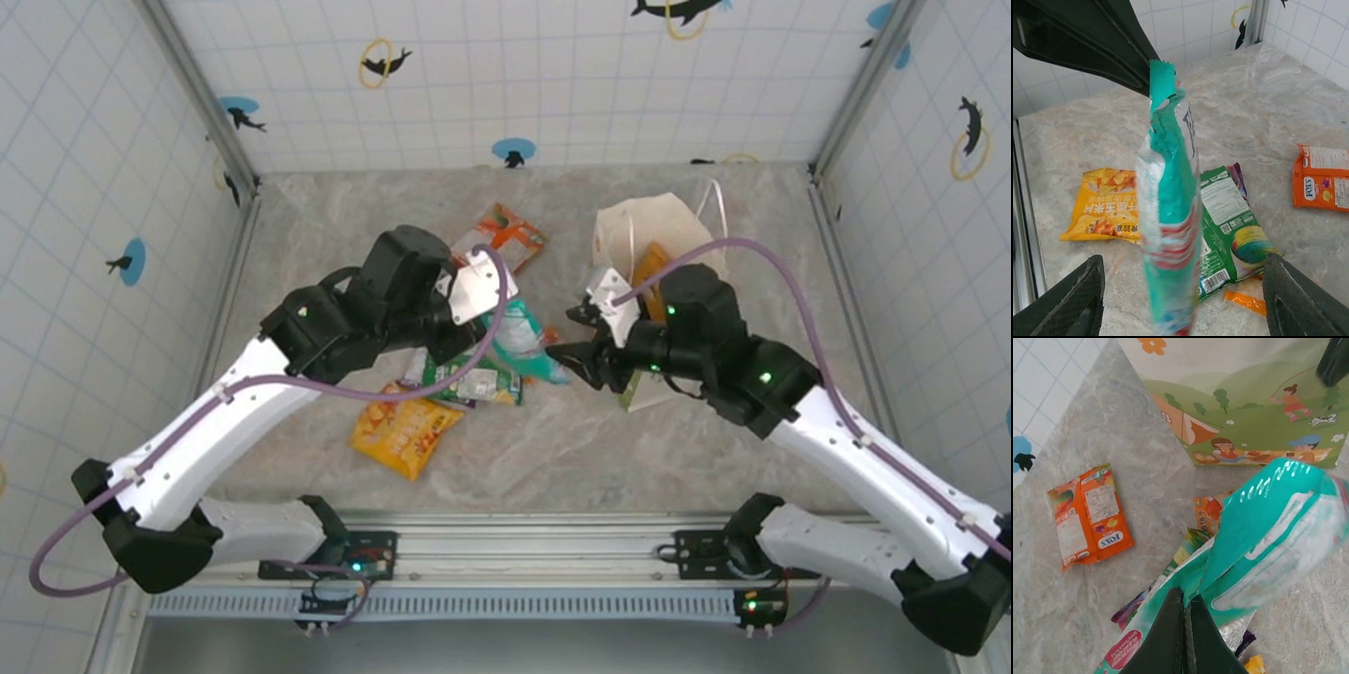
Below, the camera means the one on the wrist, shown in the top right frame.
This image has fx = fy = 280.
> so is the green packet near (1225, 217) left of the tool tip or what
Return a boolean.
False
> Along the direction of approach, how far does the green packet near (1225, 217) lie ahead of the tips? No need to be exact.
~0.24m
